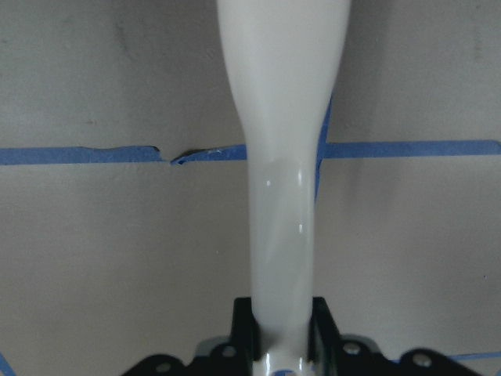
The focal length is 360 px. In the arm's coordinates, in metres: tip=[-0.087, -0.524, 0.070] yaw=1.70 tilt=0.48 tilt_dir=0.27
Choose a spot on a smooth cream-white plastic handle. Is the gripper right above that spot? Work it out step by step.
Smooth cream-white plastic handle: pixel (282, 45)
Spot straight below the gripper: (279, 320)
Gap right in the image ≈ 0.002 m
Gap up in the image ≈ 0.113 m
Image right, in the arm's axes = (cos(yaw), sin(yaw)) = (cos(1.70), sin(1.70)) = (-0.129, 0.992)
Image up, in the arm's axes = (-sin(yaw), cos(yaw)) = (-0.992, -0.129)
Move = gap right × image right + gap up × image up = 0.002 × (-0.129, 0.992) + 0.113 × (-0.992, -0.129) = (-0.112, -0.013) m
Target = tip + move = (-0.087, -0.524) + (-0.112, -0.013) = (-0.199, -0.537) m
Distance to move = √((-0.112)² + (-0.013)²) = 0.113 m
Lined up (within 0.02 m)? 0.113 ≥ 0.02, so no
